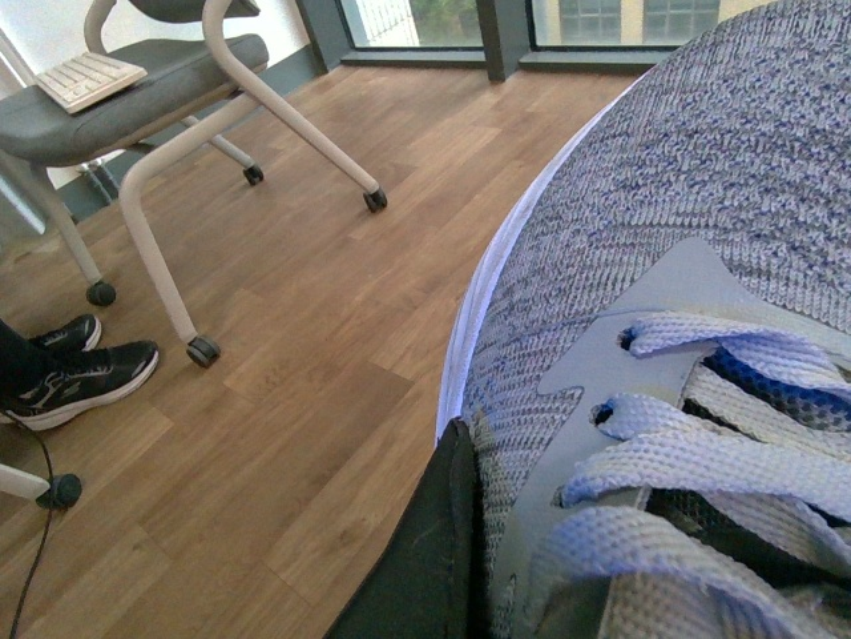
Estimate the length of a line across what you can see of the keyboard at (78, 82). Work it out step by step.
Real size: about 13.1 cm
Edges: (50, 96), (124, 61)
Size in pixels = sqrt((124 - 50)^2 + (96 - 61)^2) = 82 px
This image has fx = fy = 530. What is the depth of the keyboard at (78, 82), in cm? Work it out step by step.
Distance from the camera = focal length * real size / size in pixels = 530 * 13.1 / 82 = 84.7 cm
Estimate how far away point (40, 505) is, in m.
0.853
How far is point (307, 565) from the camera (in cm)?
67.5
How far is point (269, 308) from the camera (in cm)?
111.2
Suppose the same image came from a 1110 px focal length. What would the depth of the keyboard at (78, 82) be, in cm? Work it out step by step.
Distance from the camera = focal length * real size / size in pixels = 1110 * 13.1 / 82 = 177.3 cm
